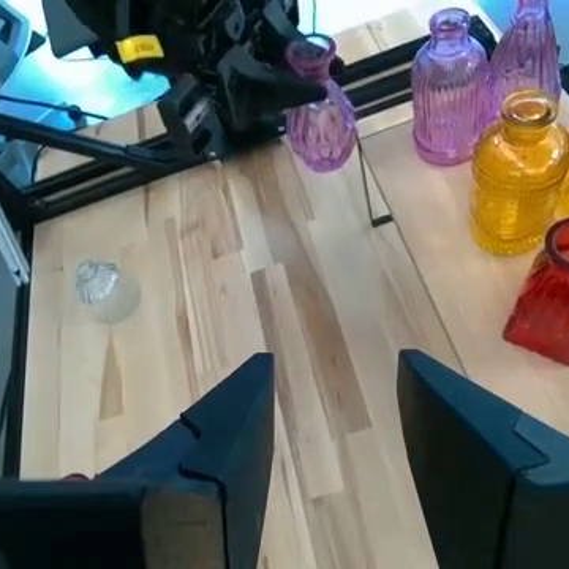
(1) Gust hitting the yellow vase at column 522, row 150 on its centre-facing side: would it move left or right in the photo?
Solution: right
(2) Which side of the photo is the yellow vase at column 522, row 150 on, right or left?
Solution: right
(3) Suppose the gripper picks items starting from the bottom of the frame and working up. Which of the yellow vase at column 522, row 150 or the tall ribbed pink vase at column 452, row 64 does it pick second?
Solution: the tall ribbed pink vase
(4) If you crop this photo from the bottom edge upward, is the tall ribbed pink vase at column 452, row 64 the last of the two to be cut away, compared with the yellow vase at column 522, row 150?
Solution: yes
